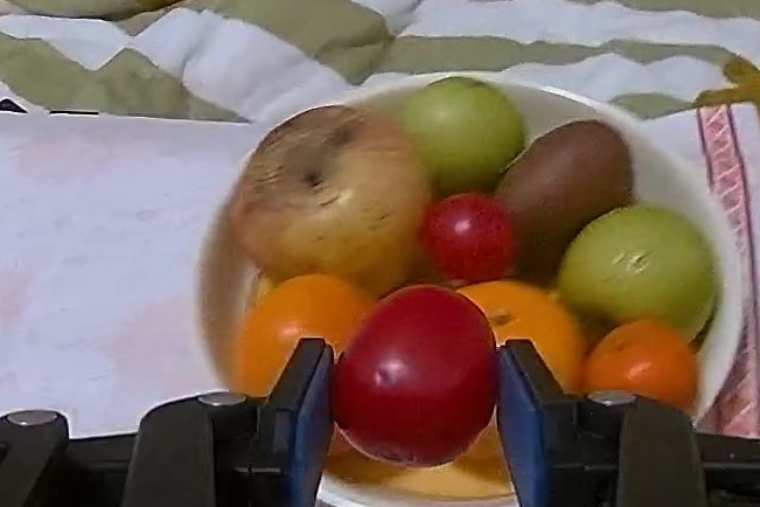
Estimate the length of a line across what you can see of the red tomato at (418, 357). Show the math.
Real span: about 3.0 cm
Endpoints: (401, 463), (430, 287)
Span in the image = sqrt((430 - 401)^2 + (463 - 287)^2) = 178 px
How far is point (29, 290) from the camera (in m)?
0.350
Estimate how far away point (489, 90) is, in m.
0.343
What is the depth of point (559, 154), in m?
0.316
